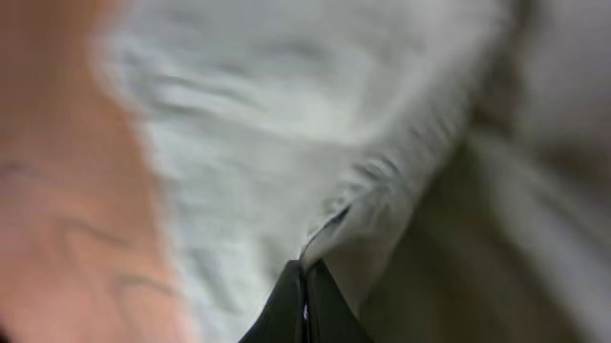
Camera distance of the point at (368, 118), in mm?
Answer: Looks like 195 mm.
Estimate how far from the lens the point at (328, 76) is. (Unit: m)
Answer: It's about 0.205 m away.
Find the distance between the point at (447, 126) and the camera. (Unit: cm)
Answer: It's about 17.8 cm away.
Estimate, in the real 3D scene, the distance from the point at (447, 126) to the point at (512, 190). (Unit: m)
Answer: It comes to 0.050 m.
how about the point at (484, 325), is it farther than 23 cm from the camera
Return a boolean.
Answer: false
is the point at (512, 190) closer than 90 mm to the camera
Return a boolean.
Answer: false
